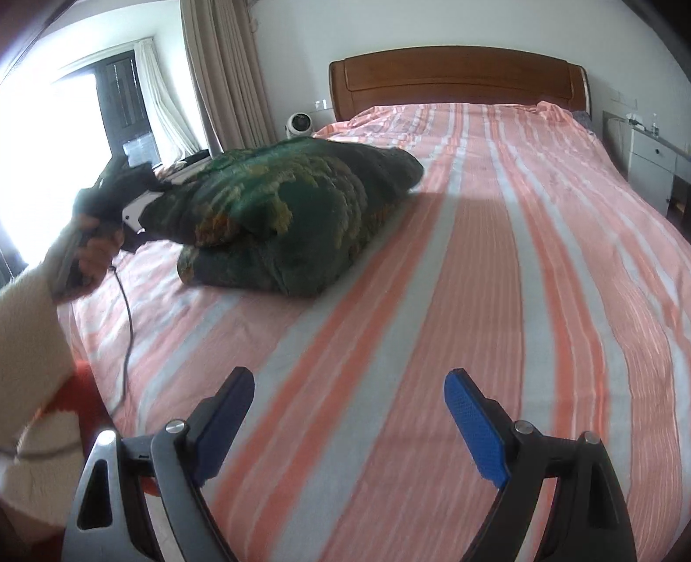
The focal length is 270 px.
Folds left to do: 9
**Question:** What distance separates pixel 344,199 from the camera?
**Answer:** 10.0 inches

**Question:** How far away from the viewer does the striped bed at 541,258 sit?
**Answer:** 9.7 inches

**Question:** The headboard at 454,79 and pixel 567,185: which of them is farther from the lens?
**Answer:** The headboard at 454,79

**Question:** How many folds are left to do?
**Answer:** There are 9 folds left to do.

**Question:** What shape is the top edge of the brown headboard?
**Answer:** A wide, gentle arch

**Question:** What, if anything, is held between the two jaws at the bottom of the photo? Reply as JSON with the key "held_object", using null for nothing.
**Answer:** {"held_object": null}

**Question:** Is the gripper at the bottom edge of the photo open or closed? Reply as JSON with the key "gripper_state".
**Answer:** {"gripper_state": "open"}

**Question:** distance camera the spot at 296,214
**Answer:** 8.9 inches

